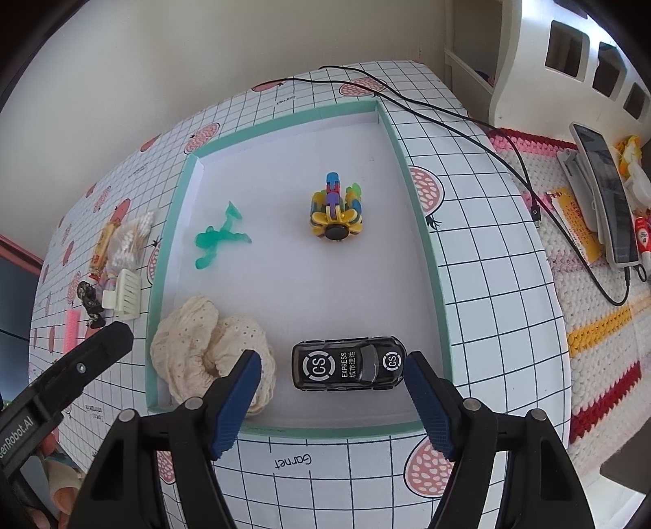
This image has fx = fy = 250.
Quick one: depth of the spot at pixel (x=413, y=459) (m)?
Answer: 0.139
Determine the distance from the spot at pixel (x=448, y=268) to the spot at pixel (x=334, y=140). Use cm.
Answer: 17.6
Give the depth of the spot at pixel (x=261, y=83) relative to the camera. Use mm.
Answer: 357
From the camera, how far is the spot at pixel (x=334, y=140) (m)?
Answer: 0.235
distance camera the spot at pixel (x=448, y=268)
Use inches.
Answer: 7.0
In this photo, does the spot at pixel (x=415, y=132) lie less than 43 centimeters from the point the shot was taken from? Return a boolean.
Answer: True
